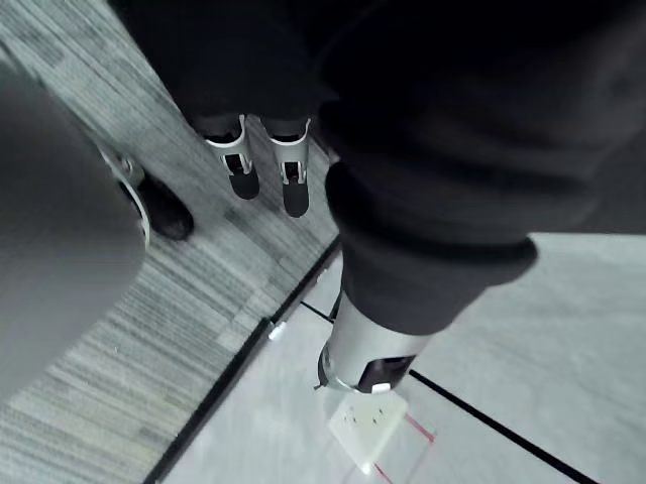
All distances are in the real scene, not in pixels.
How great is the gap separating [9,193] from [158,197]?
50.0 centimetres

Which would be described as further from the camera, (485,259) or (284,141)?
(284,141)

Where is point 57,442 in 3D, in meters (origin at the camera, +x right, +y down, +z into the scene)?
(-0.487, 0.336, 0.538)

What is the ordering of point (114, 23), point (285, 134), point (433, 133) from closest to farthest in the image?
point (433, 133)
point (285, 134)
point (114, 23)

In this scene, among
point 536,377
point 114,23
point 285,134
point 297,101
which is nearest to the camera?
point 297,101

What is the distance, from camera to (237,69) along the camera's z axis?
0.239ft

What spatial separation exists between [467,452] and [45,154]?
1.102ft

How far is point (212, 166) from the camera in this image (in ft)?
1.932

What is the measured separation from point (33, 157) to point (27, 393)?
0.650 metres

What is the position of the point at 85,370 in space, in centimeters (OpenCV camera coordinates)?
(-43.7, 20.9, 54.4)

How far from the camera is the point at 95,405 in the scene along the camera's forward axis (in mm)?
558

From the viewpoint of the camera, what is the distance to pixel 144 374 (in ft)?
1.919

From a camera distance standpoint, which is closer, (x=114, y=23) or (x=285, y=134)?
(x=285, y=134)

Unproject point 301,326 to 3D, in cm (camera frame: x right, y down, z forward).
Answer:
(-5.9, 14.3, 59.6)

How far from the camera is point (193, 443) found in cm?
60.1

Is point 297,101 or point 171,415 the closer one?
point 297,101

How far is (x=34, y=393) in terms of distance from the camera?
51.7 centimetres

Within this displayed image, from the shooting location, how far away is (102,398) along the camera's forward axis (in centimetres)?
56.1

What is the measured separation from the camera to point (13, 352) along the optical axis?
0.311 ft

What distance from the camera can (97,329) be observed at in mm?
546

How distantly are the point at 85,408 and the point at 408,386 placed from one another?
0.584m

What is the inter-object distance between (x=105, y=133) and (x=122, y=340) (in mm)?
363

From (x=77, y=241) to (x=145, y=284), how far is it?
0.533 meters
